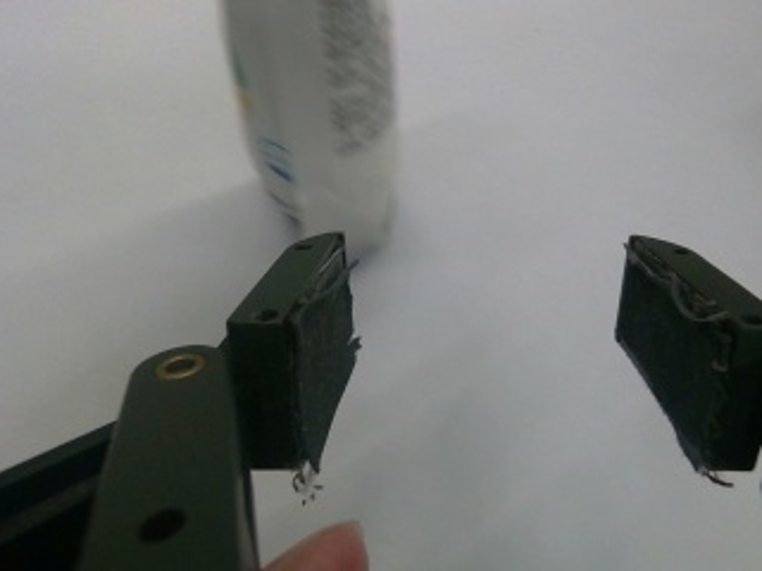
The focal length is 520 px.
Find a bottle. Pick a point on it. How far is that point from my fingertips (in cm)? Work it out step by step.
Where the fingertips would meet: pixel (475, 263), depth ≈ 10.8 cm
Bottle: pixel (310, 55), depth ≈ 12.7 cm
Ahead = object depth - fingertip depth = 12.7 - 10.8 = 1.9 cm
Right of the fingertips ≈ -4.0 cm
Down from the fingertips ≈ -5.2 cm
Distance = √(ahead² + right² + down²) = √(1.9² + (-4.0)² + (-5.2)²) = 6.8 cm
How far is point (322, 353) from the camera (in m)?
0.084
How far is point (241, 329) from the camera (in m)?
0.073
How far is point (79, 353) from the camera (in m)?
0.152
